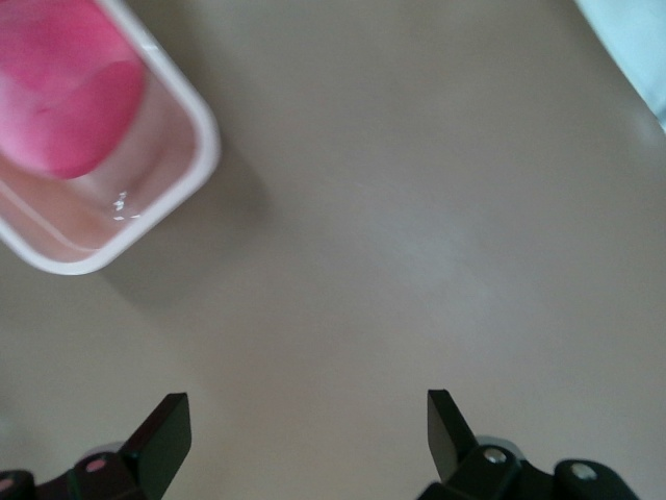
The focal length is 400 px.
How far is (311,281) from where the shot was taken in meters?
0.557

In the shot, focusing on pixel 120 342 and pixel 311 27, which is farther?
pixel 120 342

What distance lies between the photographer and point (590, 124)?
53.1 centimetres

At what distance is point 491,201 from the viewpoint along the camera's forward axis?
0.546m

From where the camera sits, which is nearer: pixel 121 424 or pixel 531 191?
pixel 531 191

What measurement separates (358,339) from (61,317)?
41.4cm

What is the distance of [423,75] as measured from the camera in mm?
514

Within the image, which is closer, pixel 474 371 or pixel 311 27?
pixel 311 27

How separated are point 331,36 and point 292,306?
35.5 centimetres

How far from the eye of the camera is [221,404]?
1.919 ft

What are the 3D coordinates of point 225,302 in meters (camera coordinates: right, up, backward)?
(-0.153, -0.071, -0.558)

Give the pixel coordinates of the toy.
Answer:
(62, 94)

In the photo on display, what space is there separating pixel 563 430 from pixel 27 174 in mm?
815

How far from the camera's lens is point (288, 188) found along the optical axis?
1.750 ft

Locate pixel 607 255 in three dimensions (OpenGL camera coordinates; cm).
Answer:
(38.4, -0.6, -56.5)

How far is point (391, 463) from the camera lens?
2.005ft

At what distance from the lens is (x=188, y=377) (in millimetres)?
575

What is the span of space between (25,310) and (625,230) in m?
0.842
